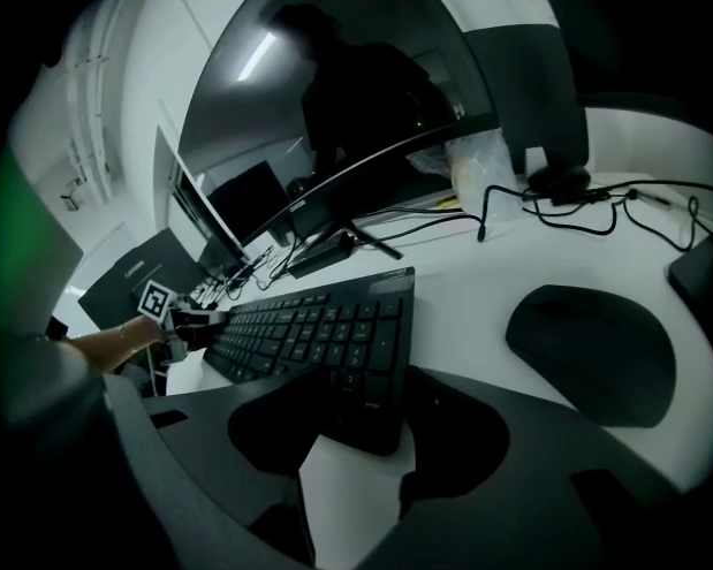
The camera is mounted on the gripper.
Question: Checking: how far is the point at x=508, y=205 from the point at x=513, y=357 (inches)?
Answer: About 6.7 inches.

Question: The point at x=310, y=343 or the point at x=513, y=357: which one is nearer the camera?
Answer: The point at x=513, y=357.

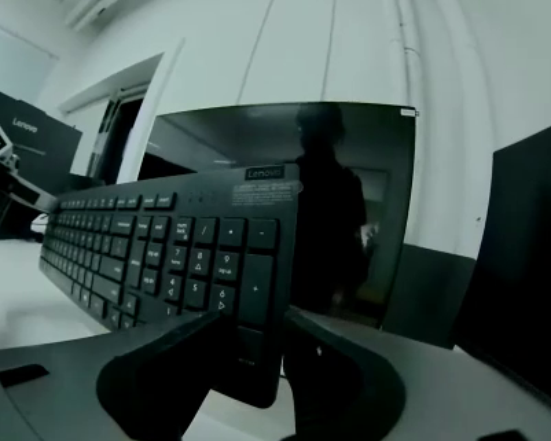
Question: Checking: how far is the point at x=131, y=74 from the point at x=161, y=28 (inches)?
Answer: About 15.4 inches.

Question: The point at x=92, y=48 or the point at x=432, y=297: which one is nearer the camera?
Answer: The point at x=432, y=297.

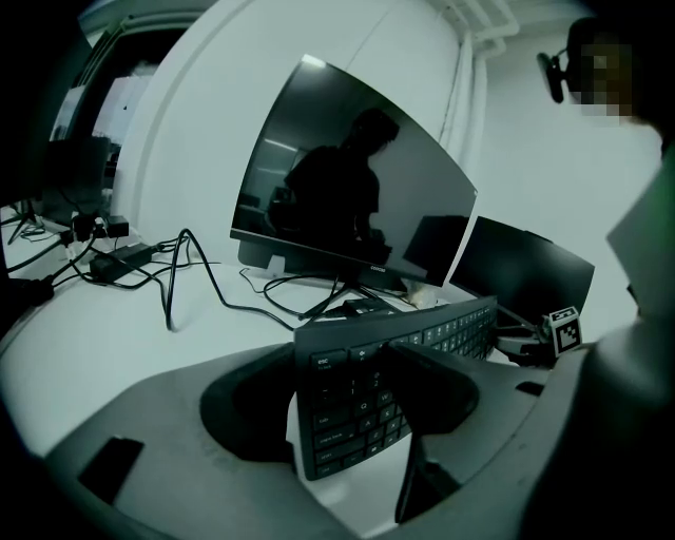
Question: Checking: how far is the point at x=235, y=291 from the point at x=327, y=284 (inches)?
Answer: About 9.8 inches.

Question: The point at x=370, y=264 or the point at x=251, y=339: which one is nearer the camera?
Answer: The point at x=251, y=339.

